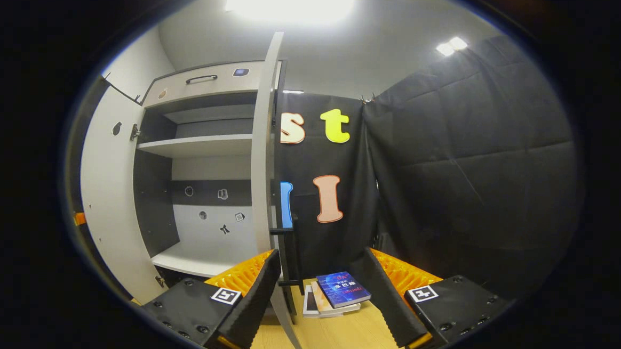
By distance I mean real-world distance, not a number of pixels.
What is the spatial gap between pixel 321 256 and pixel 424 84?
47.01 inches

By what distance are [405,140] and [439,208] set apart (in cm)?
40.0

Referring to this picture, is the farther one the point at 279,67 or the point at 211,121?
the point at 211,121

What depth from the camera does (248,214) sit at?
0.671 meters

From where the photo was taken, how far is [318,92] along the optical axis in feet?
3.371

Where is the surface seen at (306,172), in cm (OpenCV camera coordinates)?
(-2.2, -1.3, 93.0)

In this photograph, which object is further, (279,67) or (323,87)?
(323,87)

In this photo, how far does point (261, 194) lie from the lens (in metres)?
0.158

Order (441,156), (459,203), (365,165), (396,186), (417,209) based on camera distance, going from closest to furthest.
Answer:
(459,203) < (441,156) < (417,209) < (396,186) < (365,165)

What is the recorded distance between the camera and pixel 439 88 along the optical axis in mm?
510

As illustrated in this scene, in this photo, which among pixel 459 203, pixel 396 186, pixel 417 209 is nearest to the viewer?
pixel 459 203

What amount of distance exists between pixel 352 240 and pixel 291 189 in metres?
0.494

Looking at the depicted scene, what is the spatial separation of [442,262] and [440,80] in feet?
3.056

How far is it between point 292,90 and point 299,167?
586mm

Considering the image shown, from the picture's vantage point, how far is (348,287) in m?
0.542

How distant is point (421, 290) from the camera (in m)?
0.055

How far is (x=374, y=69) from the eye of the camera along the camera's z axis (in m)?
1.073

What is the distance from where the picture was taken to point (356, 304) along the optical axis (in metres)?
0.434

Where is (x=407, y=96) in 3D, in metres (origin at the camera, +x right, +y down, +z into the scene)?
(0.500, -0.472, 0.706)

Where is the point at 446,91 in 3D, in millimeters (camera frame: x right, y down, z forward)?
(578, -423, 481)

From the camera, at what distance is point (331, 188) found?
37.39 inches

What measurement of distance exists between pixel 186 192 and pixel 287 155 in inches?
21.87

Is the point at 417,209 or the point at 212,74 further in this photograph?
the point at 417,209
